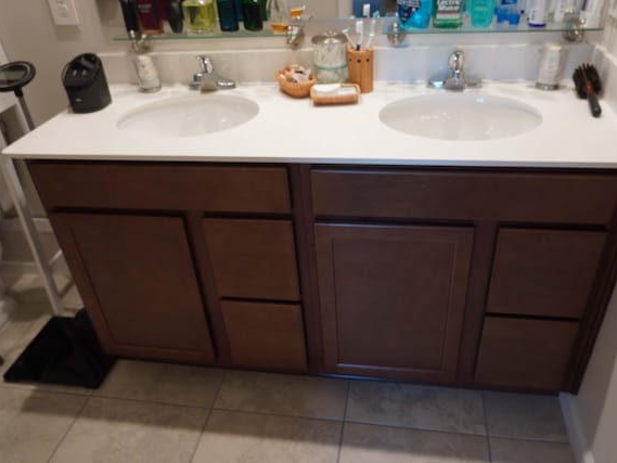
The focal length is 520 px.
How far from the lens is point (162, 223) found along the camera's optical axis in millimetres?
1298

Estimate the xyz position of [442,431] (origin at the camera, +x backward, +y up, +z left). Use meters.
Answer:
(-1.45, -0.56, -0.38)

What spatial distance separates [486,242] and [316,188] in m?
0.41

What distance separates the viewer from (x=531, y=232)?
1.13 m

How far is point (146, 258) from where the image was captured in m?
1.38

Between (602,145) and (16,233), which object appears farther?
(16,233)

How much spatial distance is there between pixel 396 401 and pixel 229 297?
590 mm

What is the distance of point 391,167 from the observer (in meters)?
1.12

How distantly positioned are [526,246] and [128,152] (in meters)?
0.93

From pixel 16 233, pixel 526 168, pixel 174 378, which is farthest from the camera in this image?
pixel 16 233

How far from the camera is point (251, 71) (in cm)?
155

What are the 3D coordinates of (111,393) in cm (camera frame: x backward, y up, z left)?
(-164, -51, 62)

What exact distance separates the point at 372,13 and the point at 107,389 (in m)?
1.38

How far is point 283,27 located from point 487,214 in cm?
77

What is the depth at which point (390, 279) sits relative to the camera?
127 cm

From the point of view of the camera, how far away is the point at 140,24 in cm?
153

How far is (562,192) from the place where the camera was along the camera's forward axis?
106 cm

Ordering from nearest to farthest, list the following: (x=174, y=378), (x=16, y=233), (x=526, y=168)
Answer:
(x=526, y=168), (x=174, y=378), (x=16, y=233)

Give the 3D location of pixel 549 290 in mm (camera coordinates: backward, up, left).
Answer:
(-1205, -137, -562)

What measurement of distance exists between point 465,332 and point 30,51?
1.54 meters

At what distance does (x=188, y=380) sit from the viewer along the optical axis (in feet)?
5.43

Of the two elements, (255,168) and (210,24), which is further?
(210,24)

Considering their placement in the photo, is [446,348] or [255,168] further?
[446,348]
